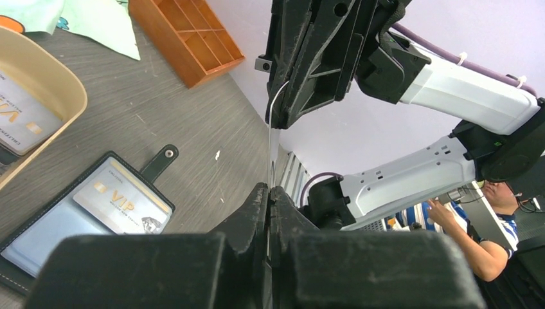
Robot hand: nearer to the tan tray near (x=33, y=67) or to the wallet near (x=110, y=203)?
wallet
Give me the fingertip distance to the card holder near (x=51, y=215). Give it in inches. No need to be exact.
8
